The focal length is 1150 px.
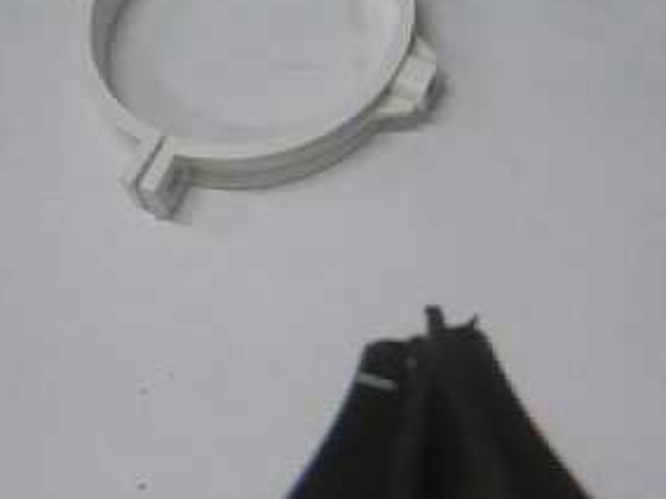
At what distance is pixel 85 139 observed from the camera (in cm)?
41.5

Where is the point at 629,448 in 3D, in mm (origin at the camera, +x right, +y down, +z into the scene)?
(88, 59, 348)

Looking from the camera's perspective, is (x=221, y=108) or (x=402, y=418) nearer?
(x=402, y=418)

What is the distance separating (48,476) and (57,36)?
0.16m

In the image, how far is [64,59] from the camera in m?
0.43

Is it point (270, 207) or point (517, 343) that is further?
point (270, 207)

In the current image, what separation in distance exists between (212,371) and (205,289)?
2.8 cm

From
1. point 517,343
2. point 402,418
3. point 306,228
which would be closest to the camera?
point 402,418

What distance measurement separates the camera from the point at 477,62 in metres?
0.41

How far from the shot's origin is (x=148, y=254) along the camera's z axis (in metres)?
0.39

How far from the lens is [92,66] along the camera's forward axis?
402 millimetres

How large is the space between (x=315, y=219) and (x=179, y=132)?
2.38 inches

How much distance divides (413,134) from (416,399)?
307mm

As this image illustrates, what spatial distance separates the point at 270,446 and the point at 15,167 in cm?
13.8

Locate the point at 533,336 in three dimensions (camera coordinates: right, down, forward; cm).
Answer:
(6.3, 2.7, 36.6)

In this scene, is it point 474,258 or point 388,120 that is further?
point 388,120

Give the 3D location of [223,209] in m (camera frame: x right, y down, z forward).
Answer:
(-0.037, -0.014, 0.397)

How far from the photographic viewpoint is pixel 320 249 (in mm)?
387

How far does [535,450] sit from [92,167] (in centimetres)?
33.7

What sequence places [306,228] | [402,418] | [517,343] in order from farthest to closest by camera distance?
[306,228] → [517,343] → [402,418]

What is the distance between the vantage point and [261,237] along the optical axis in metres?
0.39

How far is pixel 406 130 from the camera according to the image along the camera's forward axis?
403mm

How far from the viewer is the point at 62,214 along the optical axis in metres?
0.40
